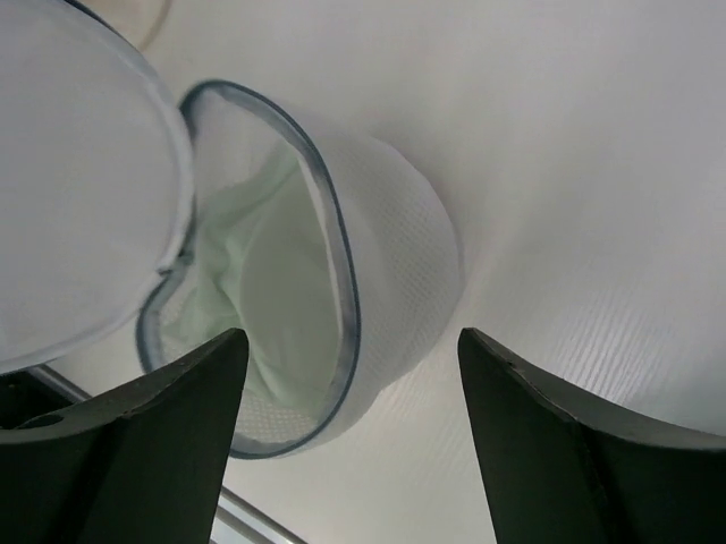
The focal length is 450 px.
Give the lateral move that would center the gripper on the lid at (96, 189).
(A) 10.7 centimeters right
(B) 10.7 centimeters left
=> B
Is the lid at (96, 189) still farther away than 3 centimeters along the line the tool tip is pointing?
(A) Yes
(B) No
=> A
